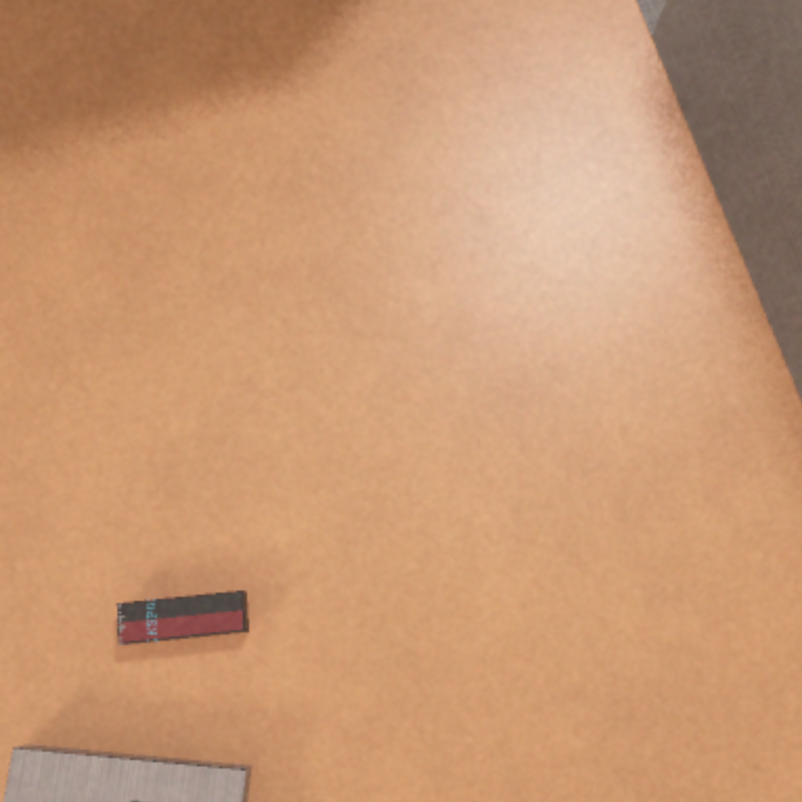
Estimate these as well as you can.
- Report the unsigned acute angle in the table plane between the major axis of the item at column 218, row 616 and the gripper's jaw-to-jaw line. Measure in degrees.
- 7°
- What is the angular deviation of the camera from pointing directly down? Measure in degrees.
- 15°
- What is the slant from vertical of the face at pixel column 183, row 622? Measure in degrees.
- 90°
